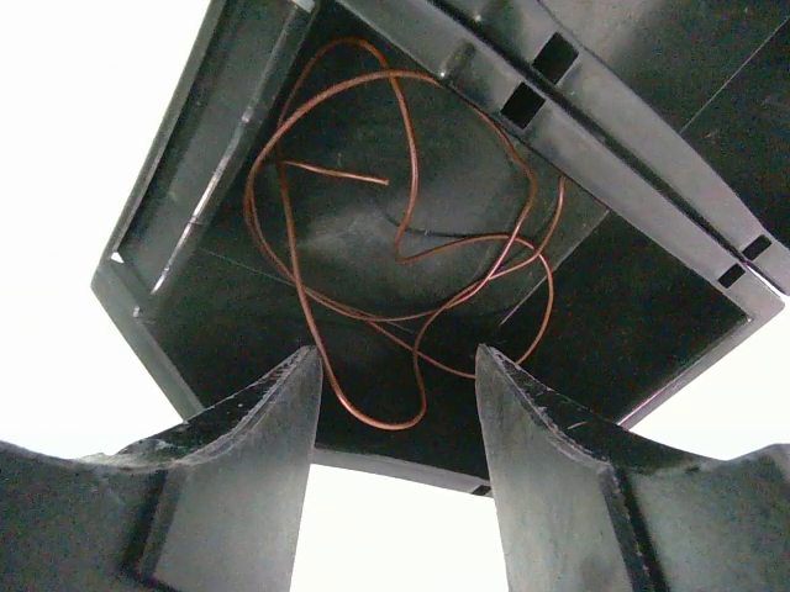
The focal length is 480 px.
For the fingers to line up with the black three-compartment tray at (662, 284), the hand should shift 0.10 m to the right.
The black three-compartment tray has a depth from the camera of 0.18 m.
